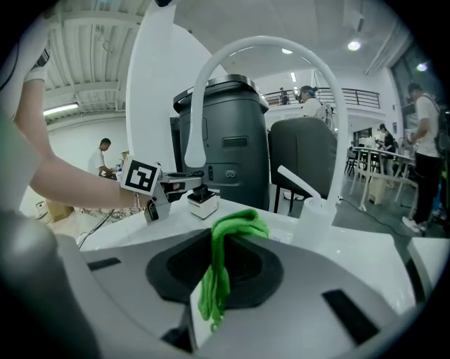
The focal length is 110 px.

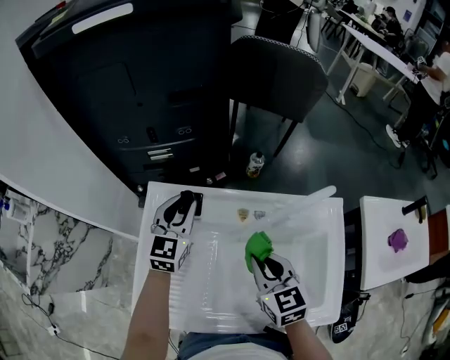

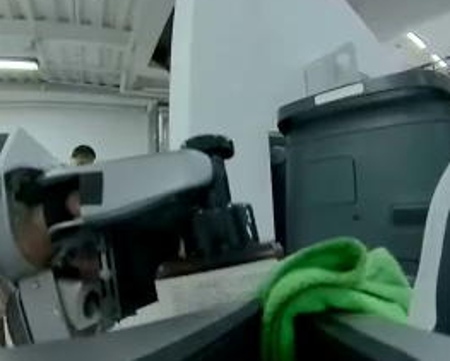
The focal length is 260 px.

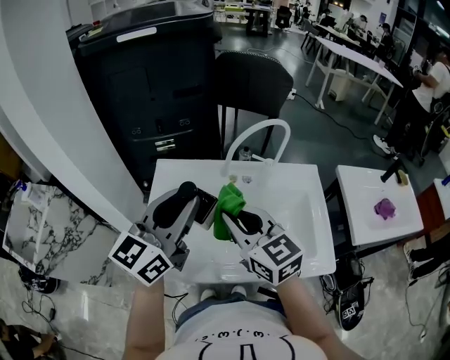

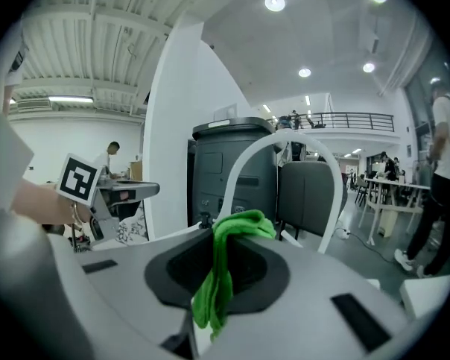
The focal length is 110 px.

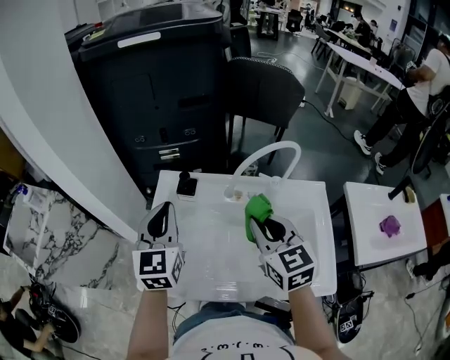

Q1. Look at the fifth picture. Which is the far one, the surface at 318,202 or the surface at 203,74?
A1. The surface at 203,74

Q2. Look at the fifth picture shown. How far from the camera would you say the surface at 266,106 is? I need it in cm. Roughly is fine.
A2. 526 cm

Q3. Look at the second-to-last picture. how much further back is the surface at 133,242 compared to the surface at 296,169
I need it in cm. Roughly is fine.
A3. 12 cm

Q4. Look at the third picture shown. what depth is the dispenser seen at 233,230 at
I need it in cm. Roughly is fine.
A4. 14 cm

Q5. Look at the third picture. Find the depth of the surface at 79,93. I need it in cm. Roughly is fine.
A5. 327 cm

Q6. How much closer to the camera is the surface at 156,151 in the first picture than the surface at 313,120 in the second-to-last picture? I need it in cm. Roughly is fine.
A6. 358 cm

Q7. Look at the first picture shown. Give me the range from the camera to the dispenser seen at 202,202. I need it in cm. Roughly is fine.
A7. 29 cm

